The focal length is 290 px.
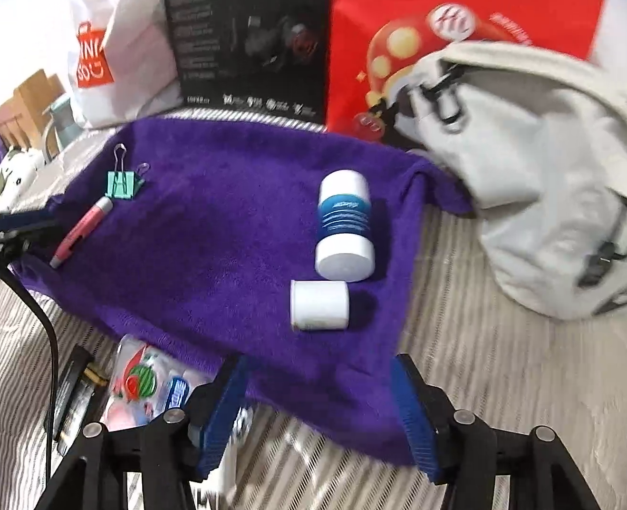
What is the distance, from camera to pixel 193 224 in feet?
0.745

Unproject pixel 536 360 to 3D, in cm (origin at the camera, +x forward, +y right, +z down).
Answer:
(16.5, 17.2, 7.7)

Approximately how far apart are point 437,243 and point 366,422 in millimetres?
159

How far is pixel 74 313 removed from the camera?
17.4cm

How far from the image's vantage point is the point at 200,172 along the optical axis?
0.264 metres

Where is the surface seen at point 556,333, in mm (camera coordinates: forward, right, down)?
(177, 205, 60)

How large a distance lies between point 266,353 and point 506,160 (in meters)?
0.194

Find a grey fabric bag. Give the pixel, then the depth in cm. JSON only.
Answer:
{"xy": [551, 174], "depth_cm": 12.3}

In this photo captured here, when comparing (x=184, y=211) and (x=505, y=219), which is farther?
(x=184, y=211)

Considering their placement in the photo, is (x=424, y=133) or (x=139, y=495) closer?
(x=139, y=495)

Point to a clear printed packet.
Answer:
[147, 384]

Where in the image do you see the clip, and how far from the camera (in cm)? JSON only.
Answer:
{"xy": [123, 184], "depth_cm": 24.4}

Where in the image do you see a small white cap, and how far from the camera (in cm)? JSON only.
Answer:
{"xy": [319, 305], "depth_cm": 16.0}

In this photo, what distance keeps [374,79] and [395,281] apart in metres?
0.188

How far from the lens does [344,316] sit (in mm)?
158

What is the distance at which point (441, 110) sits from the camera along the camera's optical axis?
0.165m

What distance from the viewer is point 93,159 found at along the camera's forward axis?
0.245 m

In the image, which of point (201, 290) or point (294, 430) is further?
point (201, 290)

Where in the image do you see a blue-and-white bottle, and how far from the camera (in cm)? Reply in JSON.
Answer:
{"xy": [344, 224], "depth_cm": 18.2}

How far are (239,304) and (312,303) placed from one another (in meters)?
0.056

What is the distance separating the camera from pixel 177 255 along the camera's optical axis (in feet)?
0.691

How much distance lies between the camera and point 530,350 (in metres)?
0.170
